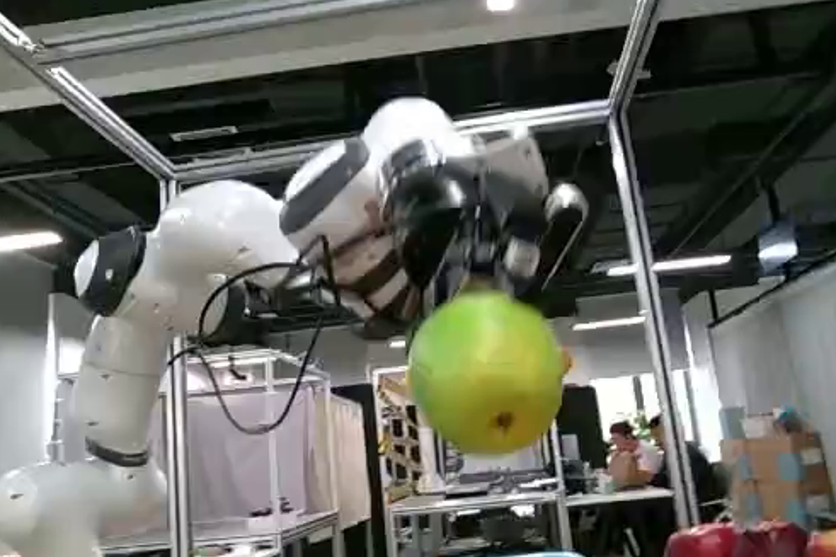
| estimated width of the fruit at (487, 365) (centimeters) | 8 |
